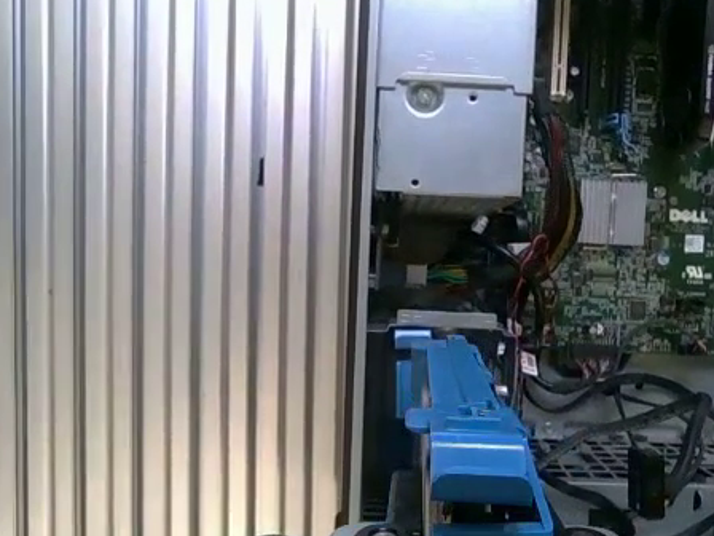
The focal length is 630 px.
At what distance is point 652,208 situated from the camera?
0.412m

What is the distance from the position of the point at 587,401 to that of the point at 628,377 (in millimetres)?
33

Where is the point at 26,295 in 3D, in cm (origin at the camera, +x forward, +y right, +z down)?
(47.5, -23.8, 2.1)

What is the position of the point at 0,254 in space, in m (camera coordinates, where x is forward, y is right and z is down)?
(0.479, -0.256, -0.009)

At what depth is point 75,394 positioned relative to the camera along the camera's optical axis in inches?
18.31

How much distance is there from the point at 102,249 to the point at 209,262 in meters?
0.078

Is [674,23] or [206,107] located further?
[206,107]

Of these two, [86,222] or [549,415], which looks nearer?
[549,415]

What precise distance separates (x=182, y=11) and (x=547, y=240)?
0.295 meters

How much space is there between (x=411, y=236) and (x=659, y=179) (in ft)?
0.633

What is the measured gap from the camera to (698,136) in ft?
1.130

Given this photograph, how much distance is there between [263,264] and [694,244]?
0.297 m

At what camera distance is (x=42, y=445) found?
46.2 centimetres

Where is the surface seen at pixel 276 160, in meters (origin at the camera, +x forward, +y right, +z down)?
(0.451, -0.055, -0.074)

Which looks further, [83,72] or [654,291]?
[83,72]

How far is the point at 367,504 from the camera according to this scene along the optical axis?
0.279 m

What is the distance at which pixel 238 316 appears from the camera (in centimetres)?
45.2

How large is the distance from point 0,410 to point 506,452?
45.7cm

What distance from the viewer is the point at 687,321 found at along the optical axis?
1.351 ft

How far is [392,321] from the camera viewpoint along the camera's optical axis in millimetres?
285

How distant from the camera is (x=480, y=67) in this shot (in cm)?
27.0
